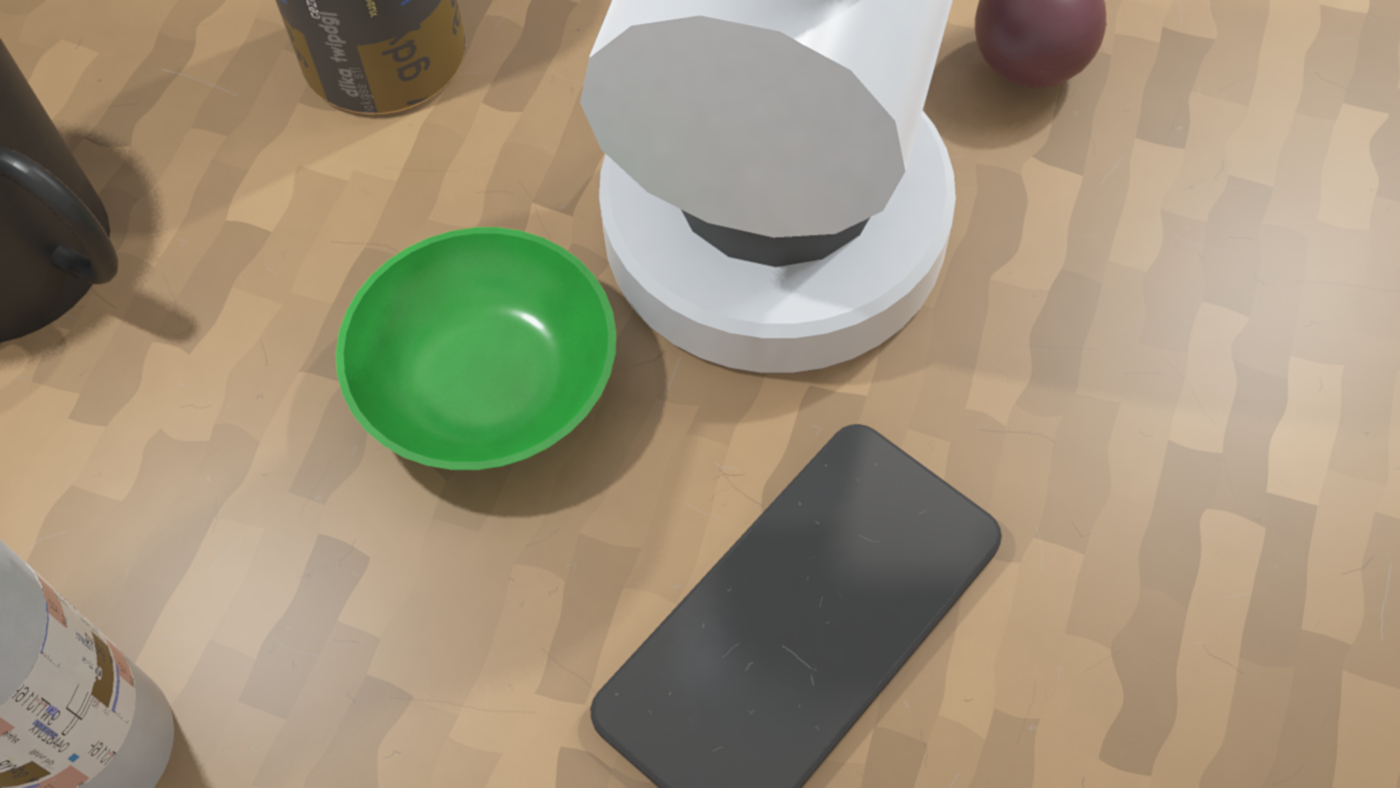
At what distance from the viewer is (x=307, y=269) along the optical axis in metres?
0.633

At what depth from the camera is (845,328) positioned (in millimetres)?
581

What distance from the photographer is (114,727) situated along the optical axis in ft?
1.611

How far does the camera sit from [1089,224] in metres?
0.638

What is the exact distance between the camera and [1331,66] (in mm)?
675

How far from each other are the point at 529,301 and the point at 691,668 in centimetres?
16.7

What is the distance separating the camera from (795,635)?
0.546 m

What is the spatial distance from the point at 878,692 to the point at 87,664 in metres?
0.261

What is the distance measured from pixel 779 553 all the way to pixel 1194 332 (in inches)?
7.69

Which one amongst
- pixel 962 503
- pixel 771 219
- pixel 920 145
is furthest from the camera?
pixel 920 145

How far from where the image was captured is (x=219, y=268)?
63.4 centimetres

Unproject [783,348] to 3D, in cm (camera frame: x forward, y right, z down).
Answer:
(58.5, 3.2, -1.7)

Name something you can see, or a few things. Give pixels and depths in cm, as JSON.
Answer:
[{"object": "phone", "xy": [798, 622], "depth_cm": 54.9}]

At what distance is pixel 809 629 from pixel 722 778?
62mm

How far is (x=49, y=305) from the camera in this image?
61.5cm

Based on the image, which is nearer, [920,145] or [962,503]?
[962,503]

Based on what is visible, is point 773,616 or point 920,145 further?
point 920,145

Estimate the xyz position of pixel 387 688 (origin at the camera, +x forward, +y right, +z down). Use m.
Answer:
(0.548, -0.112, 0.106)
